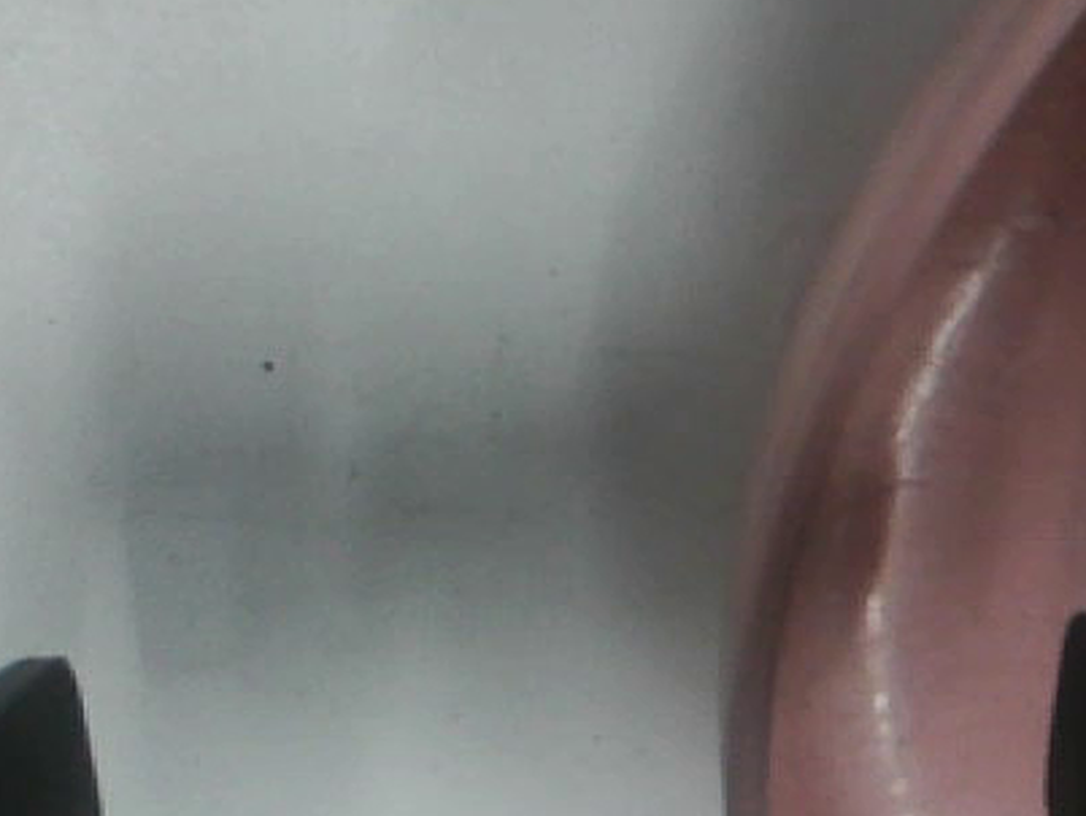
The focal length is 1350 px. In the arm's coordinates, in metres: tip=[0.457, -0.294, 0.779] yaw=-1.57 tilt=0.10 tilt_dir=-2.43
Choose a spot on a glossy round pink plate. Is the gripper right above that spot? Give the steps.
Glossy round pink plate: at (981, 463)
Spot straight below the gripper: (532, 612)
Offset right in the image ≈ 0.043 m
Offset up in the image ≈ 0.017 m
Image right, in the arm's axes = (cos(yaw), sin(yaw)) = (cos(-1.57), sin(-1.57)) = (0.001, -1.000)
Image up, in the arm's axes = (-sin(yaw), cos(yaw)) = (1.000, 0.001)
Move = offset right * image right + offset up * image up = 0.043 * (0.001, -1.000) + 0.017 * (1.000, 0.001) = (0.017, -0.043) m
Goal = tip + move = (0.457, -0.294) + (0.017, -0.043) = (0.474, -0.337) m
Distance to move = sqrt(0.017^2 + (-0.043)^2) = 0.046 m
Lined up (within 0.02 m)? 0.046 >= 0.02, so no
